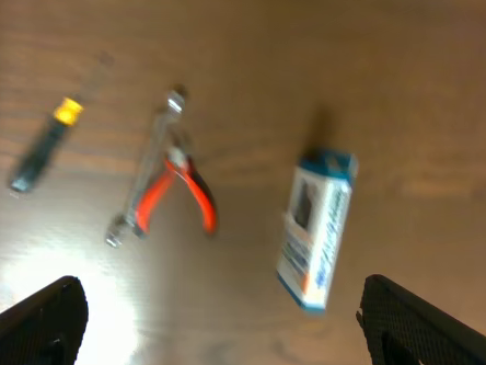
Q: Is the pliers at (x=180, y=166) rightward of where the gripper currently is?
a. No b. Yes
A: a
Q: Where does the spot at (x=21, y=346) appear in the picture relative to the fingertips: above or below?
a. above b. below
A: b
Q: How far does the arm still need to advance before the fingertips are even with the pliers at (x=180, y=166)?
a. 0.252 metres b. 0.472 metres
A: a
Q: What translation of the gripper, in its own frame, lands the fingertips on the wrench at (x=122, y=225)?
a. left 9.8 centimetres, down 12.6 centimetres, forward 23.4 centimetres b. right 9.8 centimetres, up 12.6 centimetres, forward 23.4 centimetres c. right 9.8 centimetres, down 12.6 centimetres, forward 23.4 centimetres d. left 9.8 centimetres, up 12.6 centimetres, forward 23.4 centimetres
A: a
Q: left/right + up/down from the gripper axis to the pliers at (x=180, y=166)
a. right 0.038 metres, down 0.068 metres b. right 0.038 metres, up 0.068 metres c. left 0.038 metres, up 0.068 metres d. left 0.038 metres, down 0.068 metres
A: d
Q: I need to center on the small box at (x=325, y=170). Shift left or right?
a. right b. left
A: a
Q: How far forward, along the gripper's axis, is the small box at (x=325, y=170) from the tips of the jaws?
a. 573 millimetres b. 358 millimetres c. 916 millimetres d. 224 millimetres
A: d
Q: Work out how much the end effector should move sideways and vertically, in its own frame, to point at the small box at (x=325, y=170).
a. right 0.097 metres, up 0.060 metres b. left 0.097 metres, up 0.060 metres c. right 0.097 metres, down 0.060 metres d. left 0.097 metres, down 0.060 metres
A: c
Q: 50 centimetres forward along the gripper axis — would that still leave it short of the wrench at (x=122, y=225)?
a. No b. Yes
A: a
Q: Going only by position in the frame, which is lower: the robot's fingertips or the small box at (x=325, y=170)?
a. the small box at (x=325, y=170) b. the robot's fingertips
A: b
